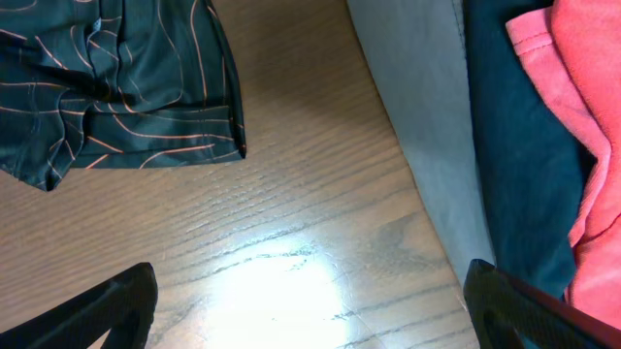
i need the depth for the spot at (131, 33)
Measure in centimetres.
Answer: Close to 19.8 cm.
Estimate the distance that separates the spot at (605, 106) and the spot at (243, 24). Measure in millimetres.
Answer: 196 mm
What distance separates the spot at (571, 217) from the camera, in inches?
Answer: 6.1 in or so.
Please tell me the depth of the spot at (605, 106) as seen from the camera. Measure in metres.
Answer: It's roughly 0.141 m from the lens.
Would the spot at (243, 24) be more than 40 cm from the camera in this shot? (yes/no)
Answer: No.
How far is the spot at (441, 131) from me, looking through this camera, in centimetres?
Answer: 18.7 cm or so.
